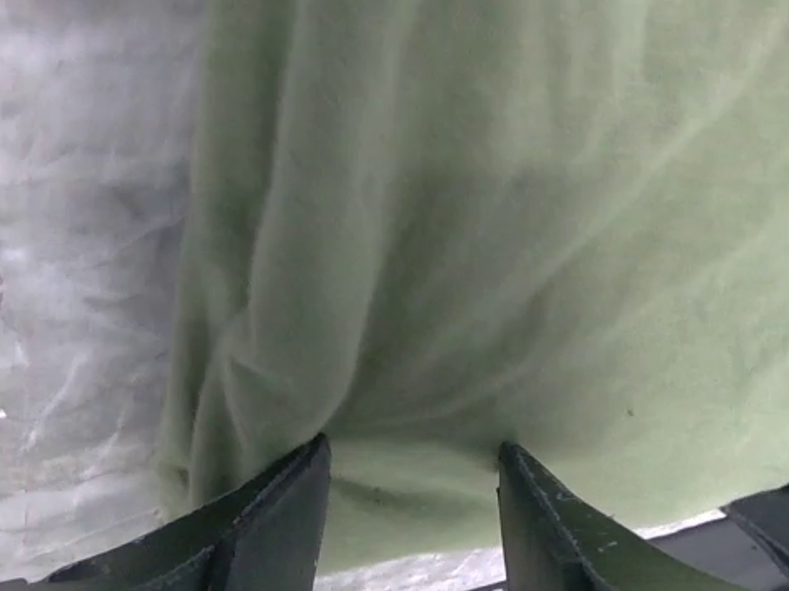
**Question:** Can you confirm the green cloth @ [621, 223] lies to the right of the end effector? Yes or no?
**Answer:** Yes.

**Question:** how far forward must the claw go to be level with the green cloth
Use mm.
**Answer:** 13 mm.

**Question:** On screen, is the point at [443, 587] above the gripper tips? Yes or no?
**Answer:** No.

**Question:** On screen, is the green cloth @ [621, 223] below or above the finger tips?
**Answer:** Above.

